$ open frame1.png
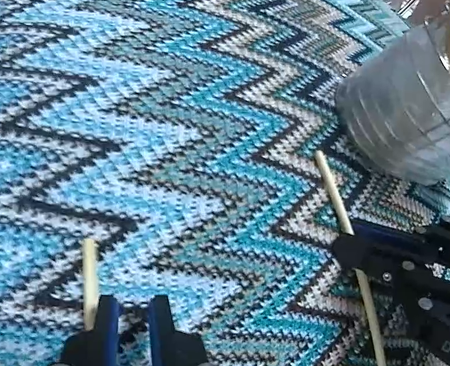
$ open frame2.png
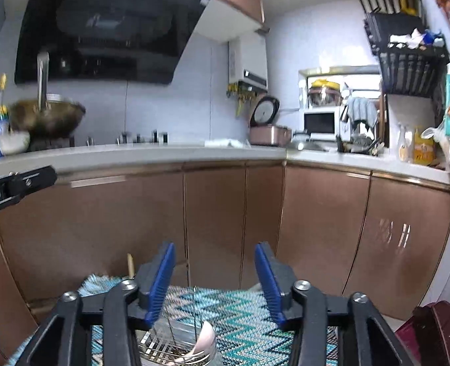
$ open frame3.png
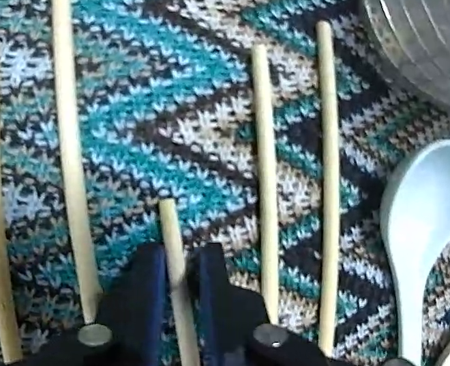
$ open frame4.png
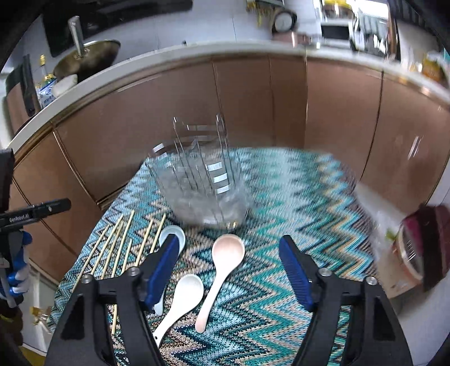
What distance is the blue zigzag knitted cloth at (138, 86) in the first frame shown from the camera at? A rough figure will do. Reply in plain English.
Relative to the camera, the blue zigzag knitted cloth at (138, 86) in the first frame shown sits at a depth of 17 cm.
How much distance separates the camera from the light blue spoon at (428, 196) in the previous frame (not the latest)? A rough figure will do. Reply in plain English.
The picture puts the light blue spoon at (428, 196) in the previous frame (not the latest) at a depth of 15 cm.
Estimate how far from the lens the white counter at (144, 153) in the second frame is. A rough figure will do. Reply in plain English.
The distance between the lens and the white counter at (144, 153) in the second frame is 50 cm.
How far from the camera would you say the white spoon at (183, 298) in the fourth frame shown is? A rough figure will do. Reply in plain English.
The distance from the camera to the white spoon at (183, 298) in the fourth frame shown is 20 cm.
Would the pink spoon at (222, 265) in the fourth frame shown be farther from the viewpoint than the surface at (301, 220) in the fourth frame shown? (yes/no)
No
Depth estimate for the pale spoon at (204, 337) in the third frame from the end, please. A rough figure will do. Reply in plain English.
The picture puts the pale spoon at (204, 337) in the third frame from the end at a depth of 17 cm.
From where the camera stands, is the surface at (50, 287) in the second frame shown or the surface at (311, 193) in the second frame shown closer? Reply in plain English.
Of the surface at (311, 193) in the second frame shown and the surface at (50, 287) in the second frame shown, the one nearer the lens is the surface at (50, 287) in the second frame shown.
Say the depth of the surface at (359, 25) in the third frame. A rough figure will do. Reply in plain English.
The distance from the camera to the surface at (359, 25) in the third frame comes out to 15 cm.
